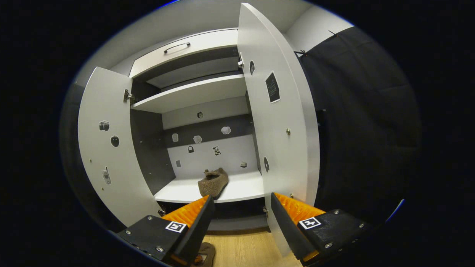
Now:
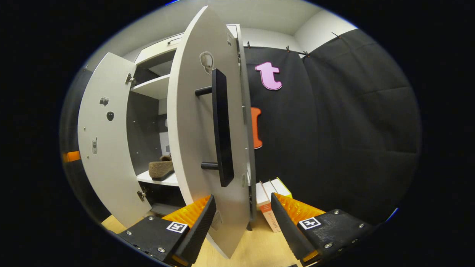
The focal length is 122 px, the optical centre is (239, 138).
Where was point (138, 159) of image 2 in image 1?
[152, 179]
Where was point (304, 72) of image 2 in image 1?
[304, 71]
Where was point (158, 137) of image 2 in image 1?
[166, 153]
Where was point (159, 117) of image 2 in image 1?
[165, 132]
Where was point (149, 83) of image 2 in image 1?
[152, 99]
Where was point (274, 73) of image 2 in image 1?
hidden
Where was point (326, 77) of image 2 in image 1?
[326, 76]
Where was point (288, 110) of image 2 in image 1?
hidden
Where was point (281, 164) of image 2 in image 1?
hidden
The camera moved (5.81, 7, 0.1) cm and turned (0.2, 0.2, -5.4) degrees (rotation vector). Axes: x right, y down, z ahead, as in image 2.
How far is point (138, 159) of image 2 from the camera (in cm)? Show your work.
Match in image 1: (152, 179)
Lens distortion: too large to triangulate
Depth by eye ≈ 45.6 cm
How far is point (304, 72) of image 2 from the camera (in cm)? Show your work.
Match in image 1: (304, 71)
Lens distortion: too large to triangulate
Depth by eye ≈ 92.0 cm
